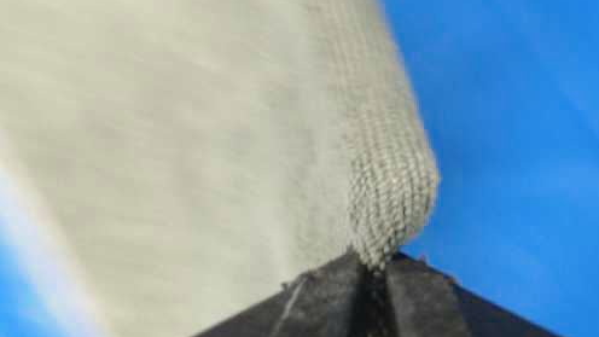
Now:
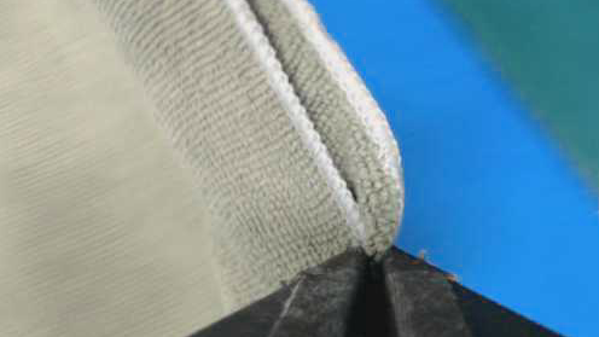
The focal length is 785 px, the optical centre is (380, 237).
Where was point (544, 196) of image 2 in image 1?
out of view
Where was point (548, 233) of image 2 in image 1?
out of view
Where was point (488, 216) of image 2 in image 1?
out of view
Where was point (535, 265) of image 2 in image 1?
out of view
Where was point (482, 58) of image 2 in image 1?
out of view
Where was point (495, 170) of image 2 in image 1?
out of view
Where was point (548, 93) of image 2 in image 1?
out of view
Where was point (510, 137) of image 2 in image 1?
out of view
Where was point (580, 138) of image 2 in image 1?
out of view
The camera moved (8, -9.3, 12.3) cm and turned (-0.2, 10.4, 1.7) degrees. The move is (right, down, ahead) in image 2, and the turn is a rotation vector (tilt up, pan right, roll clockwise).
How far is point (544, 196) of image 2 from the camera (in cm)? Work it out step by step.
Match in image 1: out of view, so can't triangulate
Depth ~ 26.9 cm
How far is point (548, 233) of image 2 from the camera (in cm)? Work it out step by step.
Match in image 1: out of view, so can't triangulate
Depth ~ 26.7 cm
